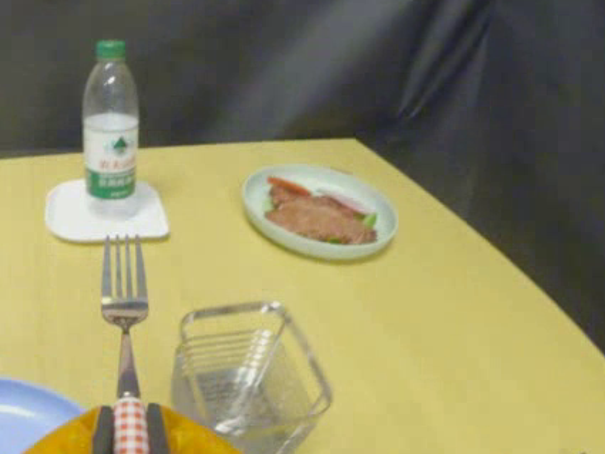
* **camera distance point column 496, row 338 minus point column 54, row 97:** -15.0 centimeters
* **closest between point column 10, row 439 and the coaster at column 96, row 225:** point column 10, row 439
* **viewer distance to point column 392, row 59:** 86.0 centimeters
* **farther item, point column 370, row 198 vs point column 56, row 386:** point column 370, row 198
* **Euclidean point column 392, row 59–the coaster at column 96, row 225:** 67.7 centimeters
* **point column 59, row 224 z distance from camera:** 46.5 centimeters
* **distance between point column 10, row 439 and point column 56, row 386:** 6.4 centimeters
